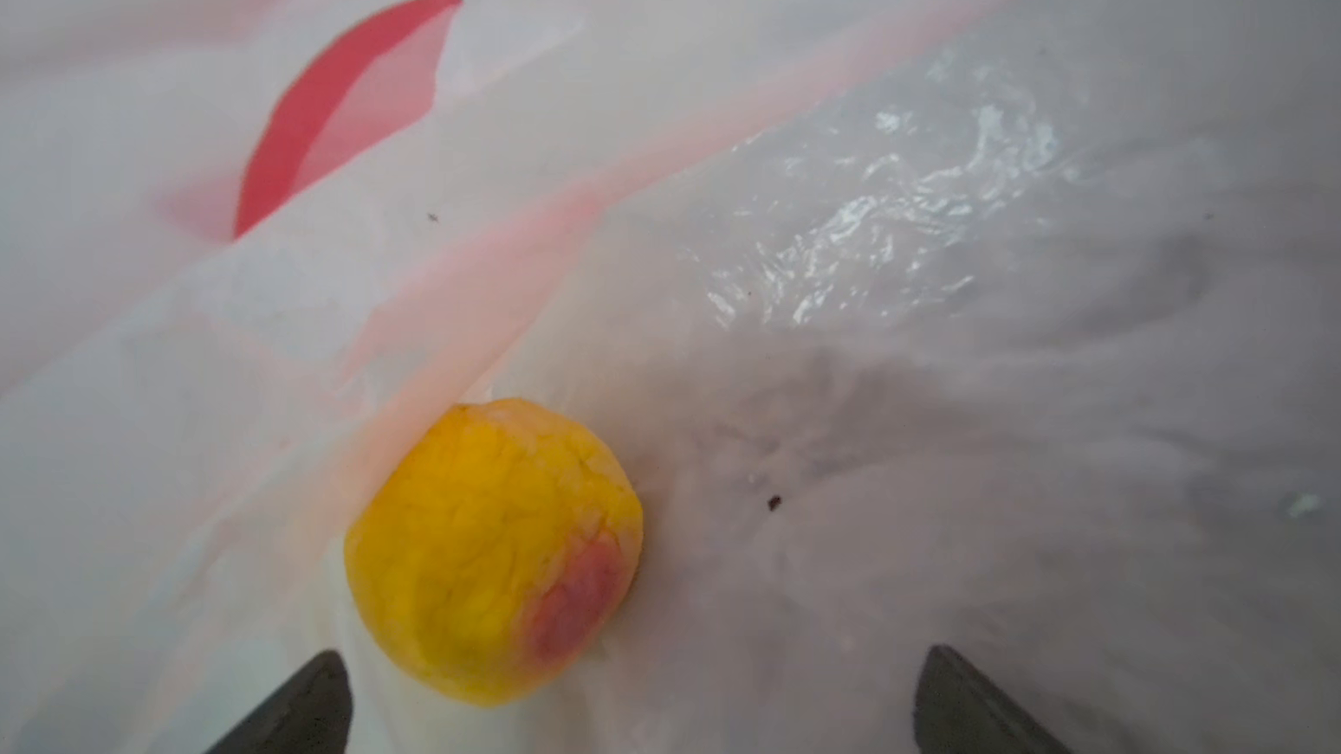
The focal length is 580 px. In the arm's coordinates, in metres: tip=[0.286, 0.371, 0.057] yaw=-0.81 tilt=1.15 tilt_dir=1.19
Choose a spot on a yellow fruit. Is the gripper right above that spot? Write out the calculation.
Yellow fruit: pixel (494, 544)
Spot straight below the gripper: (750, 681)
Error right in the image ≈ -0.020 m
Error up in the image ≈ 0.021 m
Image right, in the arm's axes = (cos(yaw), sin(yaw)) = (cos(-0.81), sin(-0.81)) = (0.689, -0.724)
Image up, in the arm's axes = (-sin(yaw), cos(yaw)) = (0.724, 0.689)
Move = error right × image right + error up × image up = -0.020 × (0.689, -0.724) + 0.021 × (0.724, 0.689) = (0.001, 0.029) m
New position = tip + move = (0.286, 0.371) + (0.001, 0.029) = (0.287, 0.400) m
Length of the move = √(0.001² + 0.029²) = 0.029 m
Lined up (within 0.02 m)? 0.029 ≥ 0.02, so no
